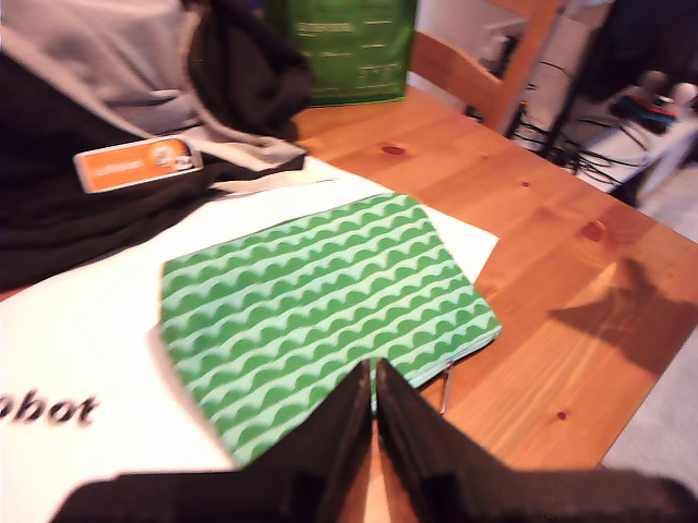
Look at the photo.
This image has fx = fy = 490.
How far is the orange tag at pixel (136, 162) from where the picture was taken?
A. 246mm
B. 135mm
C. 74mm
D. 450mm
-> D
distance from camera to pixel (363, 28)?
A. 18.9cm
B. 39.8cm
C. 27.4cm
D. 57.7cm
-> D
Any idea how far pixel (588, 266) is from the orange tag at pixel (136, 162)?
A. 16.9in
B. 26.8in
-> A
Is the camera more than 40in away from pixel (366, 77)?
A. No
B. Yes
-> A
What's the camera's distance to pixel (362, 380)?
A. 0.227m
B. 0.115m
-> B
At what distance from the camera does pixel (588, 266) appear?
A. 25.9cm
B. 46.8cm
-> B
